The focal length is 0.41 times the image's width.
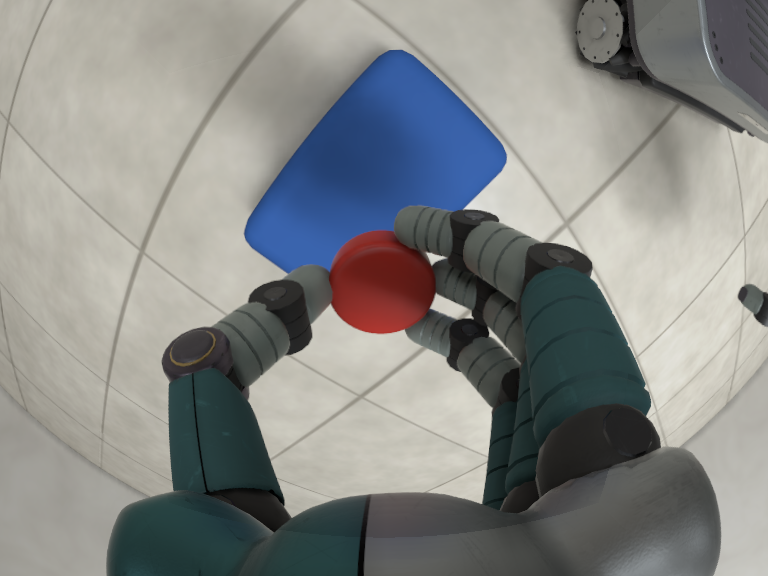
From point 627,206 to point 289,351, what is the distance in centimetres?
69.0

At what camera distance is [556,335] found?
7.7cm

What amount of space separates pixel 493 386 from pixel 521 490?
0.09m

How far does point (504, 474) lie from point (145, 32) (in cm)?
71.8

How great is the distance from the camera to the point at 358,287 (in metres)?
0.19

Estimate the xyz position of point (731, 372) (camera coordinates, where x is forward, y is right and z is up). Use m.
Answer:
(0.979, 1.993, -0.485)

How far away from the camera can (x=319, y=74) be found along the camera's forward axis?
39.3cm

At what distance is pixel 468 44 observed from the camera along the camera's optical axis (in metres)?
0.37

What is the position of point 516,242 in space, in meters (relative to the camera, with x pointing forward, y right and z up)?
(0.125, 0.056, 0.019)

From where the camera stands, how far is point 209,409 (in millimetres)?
94

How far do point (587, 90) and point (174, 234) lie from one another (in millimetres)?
799

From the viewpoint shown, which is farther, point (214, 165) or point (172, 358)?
point (214, 165)

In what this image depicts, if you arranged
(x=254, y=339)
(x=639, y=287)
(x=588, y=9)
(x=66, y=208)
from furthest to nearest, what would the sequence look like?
(x=639, y=287) > (x=66, y=208) > (x=588, y=9) > (x=254, y=339)

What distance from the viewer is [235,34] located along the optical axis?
0.34 meters

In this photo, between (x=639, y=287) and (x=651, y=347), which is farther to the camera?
(x=651, y=347)

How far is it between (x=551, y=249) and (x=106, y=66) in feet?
2.39

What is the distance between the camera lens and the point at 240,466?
7.9 centimetres

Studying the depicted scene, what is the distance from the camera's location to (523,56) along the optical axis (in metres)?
0.38

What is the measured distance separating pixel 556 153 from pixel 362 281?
0.48 meters

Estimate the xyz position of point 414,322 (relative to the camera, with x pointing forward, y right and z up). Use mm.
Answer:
(207, 20, -23)

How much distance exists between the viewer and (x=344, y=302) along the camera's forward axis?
0.642 ft

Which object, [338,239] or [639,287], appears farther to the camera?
[639,287]

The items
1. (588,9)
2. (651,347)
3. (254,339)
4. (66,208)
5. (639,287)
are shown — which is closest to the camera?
(254,339)
